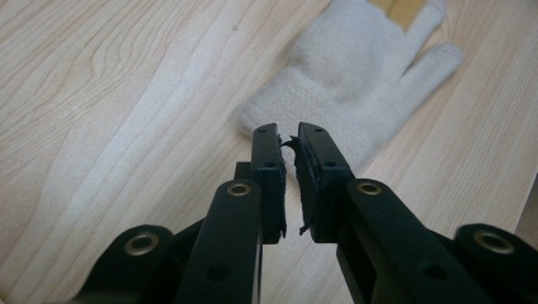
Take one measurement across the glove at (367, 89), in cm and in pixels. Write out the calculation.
Physical size: about 9.4 cm
Endpoints: (304, 30), (404, 124)
Size in the image = sqrt((404 - 304)^2 + (124 - 30)^2) = 137 px
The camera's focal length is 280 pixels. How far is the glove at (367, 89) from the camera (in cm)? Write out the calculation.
Depth = focal length * physical size / size in the image = 280 * 9.4 / 137 = 19.2 cm
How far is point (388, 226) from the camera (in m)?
0.061
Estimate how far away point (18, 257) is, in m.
0.135
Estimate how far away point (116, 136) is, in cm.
15.9
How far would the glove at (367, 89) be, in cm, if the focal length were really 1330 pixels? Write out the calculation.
Depth = focal length * physical size / size in the image = 1330 * 9.4 / 137 = 91.3 cm
